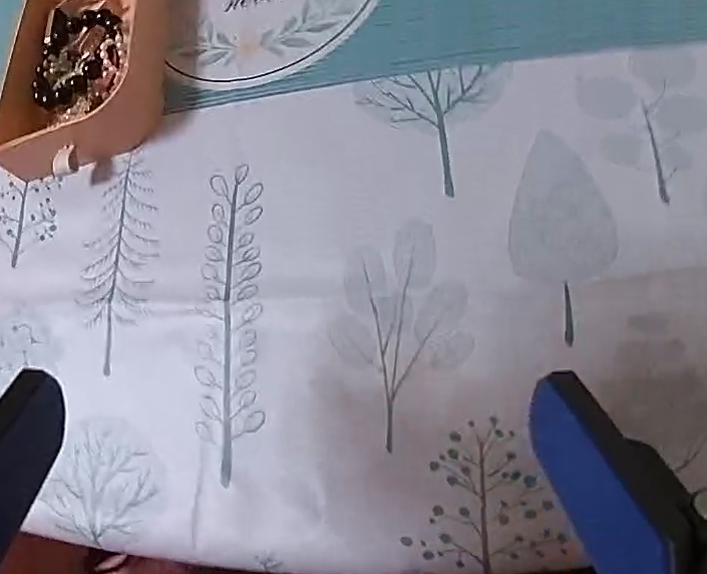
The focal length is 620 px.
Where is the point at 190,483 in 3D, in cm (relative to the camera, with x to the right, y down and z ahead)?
(-8.9, 11.3, 32.6)

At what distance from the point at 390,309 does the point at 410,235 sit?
1.67 inches

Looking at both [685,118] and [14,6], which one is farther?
[14,6]

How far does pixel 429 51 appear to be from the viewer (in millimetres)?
364

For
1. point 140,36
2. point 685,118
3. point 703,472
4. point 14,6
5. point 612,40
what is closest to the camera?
point 703,472

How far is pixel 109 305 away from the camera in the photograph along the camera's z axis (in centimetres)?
37.3

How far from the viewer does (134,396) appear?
350mm

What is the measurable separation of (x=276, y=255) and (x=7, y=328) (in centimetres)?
21.3

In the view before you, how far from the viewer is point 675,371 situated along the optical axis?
10.90 inches

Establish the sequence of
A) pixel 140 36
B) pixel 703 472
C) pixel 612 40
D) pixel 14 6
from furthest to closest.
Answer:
pixel 14 6 → pixel 140 36 → pixel 612 40 → pixel 703 472

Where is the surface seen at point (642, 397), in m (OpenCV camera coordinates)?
(0.143, 0.058, 0.278)

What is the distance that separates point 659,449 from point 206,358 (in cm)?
24.9

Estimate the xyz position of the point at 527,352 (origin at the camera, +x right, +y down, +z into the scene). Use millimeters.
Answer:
(88, 34, 300)

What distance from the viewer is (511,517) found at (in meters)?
0.280

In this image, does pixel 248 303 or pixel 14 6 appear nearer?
pixel 248 303

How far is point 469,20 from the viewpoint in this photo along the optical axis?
0.362m

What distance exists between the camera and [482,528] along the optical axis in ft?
0.925

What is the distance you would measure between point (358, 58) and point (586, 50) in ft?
0.479

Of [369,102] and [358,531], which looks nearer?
[358,531]

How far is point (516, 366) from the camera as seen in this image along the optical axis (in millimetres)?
300

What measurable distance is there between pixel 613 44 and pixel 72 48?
40.3 centimetres

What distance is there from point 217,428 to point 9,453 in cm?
24.6

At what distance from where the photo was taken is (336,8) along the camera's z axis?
394 mm
